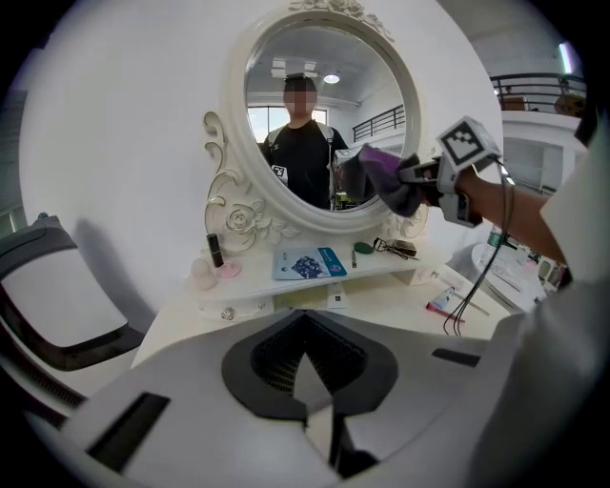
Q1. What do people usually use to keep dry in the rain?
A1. An umbrella

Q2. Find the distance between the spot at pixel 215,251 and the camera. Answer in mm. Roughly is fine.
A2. approximately 280 mm

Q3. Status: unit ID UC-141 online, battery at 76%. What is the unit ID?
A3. UC-141

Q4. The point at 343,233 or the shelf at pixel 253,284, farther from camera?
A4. the point at 343,233

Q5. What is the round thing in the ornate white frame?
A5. A mirror

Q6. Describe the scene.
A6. A white vanity table with an ornate mirror stands against a white wall, with small items such as a black tube and a blue packet on top. An arm reaches in from the right with a gripper holding a purple and grey cloth near the mirror. A person in a black top is reflected in the glass, and a chair stands to the left.

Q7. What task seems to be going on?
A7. Wiping a mirror with a cloth

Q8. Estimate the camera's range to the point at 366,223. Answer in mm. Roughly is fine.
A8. approximately 358 mm

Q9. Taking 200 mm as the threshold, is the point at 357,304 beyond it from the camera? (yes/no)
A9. yes

